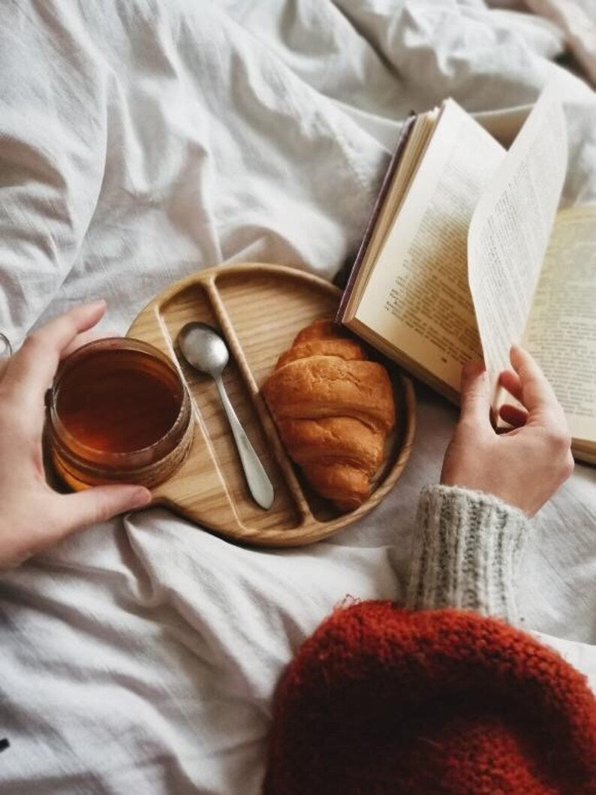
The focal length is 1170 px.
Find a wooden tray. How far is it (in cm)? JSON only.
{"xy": [254, 356], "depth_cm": 84.1}
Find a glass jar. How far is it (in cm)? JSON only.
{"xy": [118, 415], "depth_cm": 74.8}
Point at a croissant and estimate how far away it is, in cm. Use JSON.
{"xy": [331, 411], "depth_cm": 78.8}
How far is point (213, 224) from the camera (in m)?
0.86
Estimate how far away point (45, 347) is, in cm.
73.6
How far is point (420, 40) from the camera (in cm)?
95.8
